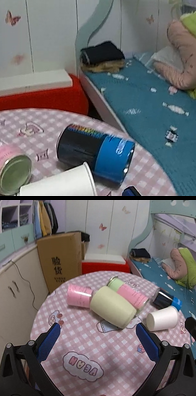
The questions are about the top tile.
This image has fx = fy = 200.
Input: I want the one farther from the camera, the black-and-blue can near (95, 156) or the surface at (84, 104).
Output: the surface at (84, 104)
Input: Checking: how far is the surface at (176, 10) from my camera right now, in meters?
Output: 1.815 m
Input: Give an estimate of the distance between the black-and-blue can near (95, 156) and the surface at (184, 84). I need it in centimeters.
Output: 120.0 cm
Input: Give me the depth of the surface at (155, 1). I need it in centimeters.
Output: 170.9 cm
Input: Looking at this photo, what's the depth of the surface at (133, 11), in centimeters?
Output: 169.6 cm
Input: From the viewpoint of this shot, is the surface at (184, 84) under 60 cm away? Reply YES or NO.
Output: NO
